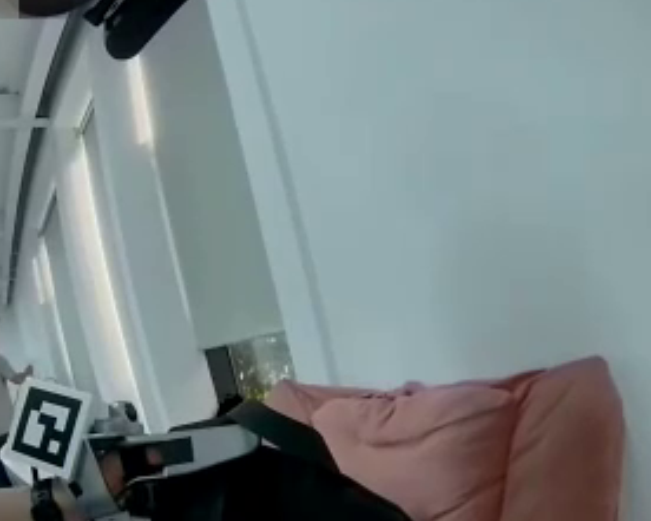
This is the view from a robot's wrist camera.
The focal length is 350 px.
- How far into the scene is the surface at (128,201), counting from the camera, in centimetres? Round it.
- It's about 141 cm away.
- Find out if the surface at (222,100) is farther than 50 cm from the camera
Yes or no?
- Yes
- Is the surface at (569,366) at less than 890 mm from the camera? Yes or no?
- Yes
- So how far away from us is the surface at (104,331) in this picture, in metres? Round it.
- Its depth is about 2.00 m.
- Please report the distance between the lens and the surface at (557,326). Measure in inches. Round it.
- Approximately 18 in.
